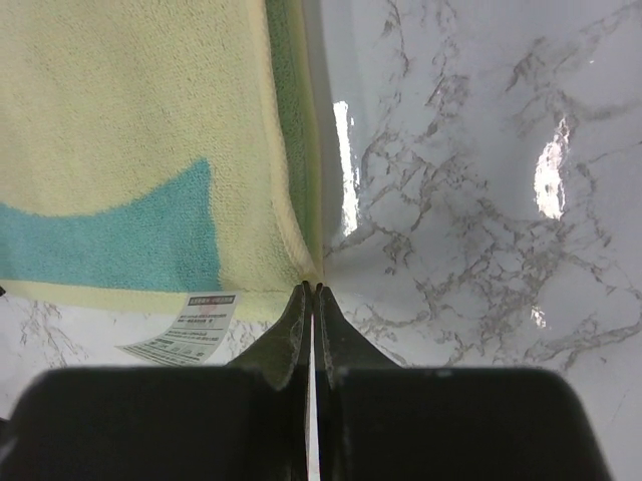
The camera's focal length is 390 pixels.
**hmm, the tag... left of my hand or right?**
Confirmed: left.

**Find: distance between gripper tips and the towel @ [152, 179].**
Close to 8.6 centimetres.

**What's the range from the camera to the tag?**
19.3 centimetres or so.

